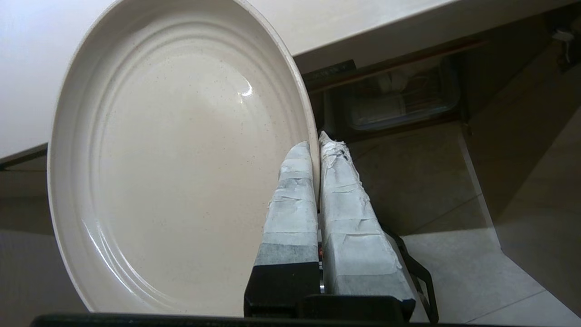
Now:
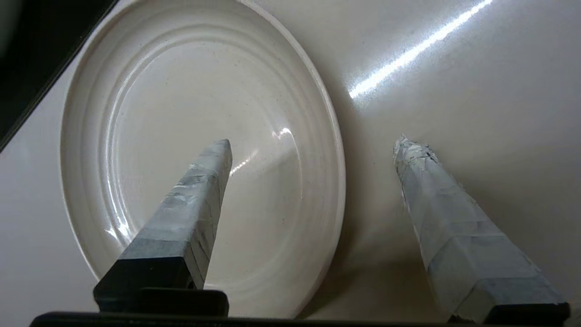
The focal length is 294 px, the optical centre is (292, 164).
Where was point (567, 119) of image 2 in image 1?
out of view
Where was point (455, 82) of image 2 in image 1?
out of view
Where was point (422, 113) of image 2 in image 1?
out of view
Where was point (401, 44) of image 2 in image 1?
out of view
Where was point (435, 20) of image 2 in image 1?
out of view
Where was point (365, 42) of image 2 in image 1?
out of view
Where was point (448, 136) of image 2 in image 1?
out of view
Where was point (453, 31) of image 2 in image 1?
out of view
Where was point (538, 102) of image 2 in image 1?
out of view
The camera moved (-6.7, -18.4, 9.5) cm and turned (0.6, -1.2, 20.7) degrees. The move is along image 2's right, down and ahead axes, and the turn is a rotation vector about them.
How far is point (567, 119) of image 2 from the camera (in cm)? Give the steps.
Match in image 1: out of view, so can't triangulate
Depth ≈ 11.7 cm
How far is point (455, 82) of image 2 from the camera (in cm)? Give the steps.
Match in image 1: out of view, so can't triangulate
Depth ≈ 13.2 cm
